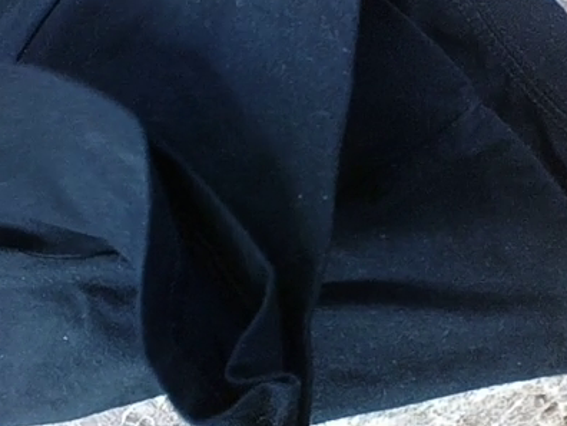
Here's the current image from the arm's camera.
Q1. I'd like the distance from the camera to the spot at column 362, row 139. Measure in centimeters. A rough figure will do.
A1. 15 centimeters

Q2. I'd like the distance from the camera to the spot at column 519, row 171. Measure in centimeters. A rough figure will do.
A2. 13 centimeters

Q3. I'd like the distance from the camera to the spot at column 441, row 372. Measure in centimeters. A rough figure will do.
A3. 15 centimeters

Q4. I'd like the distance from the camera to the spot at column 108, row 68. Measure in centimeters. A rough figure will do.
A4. 19 centimeters

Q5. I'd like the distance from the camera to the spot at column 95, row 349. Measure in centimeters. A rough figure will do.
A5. 21 centimeters

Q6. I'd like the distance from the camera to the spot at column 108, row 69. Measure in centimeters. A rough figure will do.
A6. 19 centimeters

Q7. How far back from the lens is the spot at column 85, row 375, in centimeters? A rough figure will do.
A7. 22 centimeters

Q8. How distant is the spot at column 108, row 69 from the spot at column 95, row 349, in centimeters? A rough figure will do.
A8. 13 centimeters

